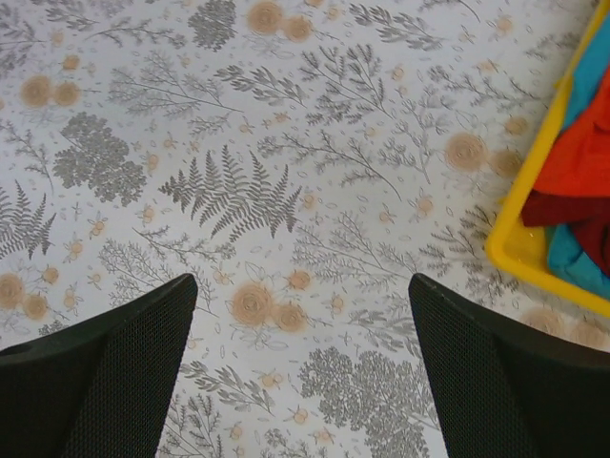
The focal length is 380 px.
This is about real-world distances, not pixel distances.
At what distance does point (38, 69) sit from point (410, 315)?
514mm

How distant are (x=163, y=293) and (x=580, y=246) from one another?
0.367 meters

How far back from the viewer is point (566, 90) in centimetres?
30.4

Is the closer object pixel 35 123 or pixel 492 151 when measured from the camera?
pixel 492 151

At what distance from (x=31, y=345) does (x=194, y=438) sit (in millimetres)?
361

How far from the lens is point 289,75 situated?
0.404 meters

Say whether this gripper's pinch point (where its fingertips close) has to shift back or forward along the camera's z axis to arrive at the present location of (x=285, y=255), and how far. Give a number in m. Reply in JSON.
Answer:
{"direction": "forward", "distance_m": 0.238}

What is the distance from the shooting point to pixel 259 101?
15.97 inches

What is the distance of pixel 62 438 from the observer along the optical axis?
7.0 centimetres

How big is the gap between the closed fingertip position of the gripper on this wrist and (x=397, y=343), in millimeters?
251

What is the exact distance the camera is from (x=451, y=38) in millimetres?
384

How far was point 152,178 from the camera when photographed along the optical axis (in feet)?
1.358

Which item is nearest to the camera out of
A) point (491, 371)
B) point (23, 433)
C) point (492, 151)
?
point (23, 433)

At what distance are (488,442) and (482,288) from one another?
30.3 cm

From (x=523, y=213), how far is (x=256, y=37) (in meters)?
0.331

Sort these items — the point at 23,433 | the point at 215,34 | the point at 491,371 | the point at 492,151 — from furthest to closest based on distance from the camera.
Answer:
1. the point at 215,34
2. the point at 492,151
3. the point at 491,371
4. the point at 23,433

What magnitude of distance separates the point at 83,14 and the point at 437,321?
0.534m

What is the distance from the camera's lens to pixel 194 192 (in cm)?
40.6

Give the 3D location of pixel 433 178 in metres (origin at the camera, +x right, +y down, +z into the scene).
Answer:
(0.128, -0.054, 0.374)

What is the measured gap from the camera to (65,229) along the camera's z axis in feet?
1.387

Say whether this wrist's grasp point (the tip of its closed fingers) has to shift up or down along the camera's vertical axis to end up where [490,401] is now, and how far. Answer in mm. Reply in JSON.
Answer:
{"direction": "down", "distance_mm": 19}

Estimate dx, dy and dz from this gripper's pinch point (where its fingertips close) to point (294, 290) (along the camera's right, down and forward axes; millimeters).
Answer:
(-10, 39, 234)

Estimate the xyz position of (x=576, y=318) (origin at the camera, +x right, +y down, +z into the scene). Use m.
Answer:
(0.254, 0.079, 0.347)

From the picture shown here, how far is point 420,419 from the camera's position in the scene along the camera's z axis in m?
0.357

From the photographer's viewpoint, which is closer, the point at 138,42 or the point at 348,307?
the point at 348,307

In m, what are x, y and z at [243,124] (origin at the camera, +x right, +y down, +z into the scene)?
(-0.067, -0.118, 0.406)

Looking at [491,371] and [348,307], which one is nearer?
[491,371]
